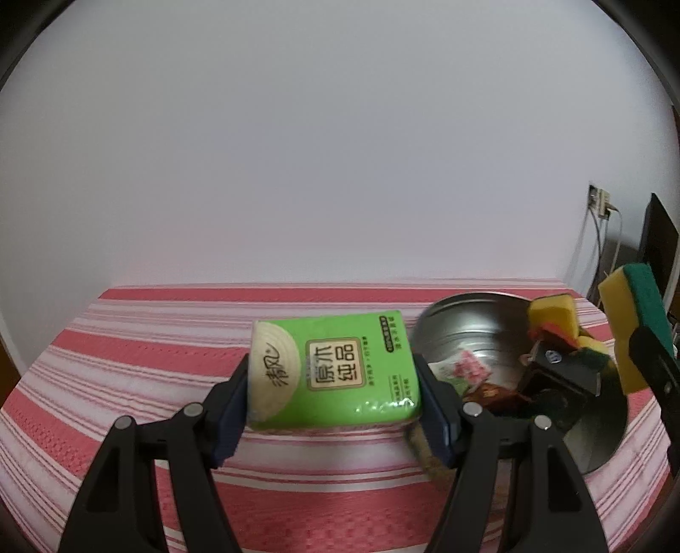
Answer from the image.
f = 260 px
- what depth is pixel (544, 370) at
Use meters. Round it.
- 0.18 meters
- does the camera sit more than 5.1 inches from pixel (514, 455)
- nope
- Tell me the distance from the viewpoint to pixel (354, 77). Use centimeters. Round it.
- 31 centimeters
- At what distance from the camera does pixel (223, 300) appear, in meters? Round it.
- 0.42 meters
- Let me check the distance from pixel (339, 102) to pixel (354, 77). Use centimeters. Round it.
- 5 centimeters
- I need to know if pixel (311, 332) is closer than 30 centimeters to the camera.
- yep
